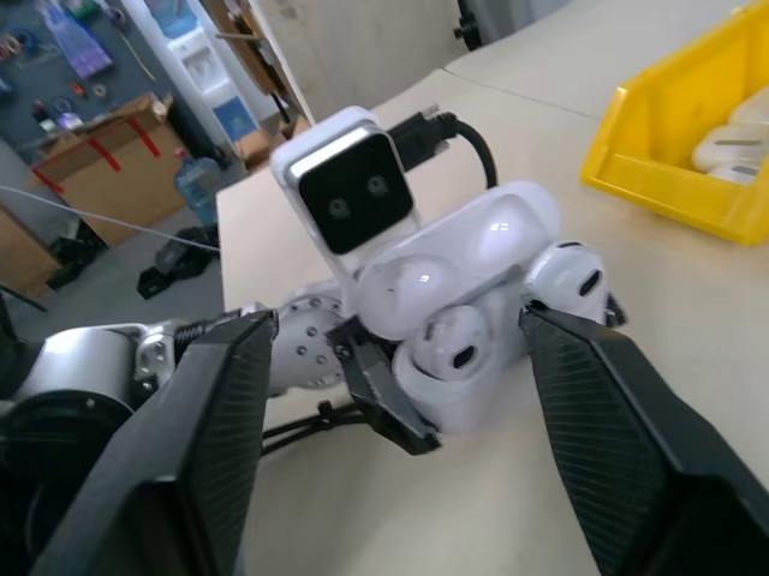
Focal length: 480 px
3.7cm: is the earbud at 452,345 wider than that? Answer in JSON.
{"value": false}
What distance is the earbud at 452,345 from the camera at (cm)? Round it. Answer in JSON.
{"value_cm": 12}
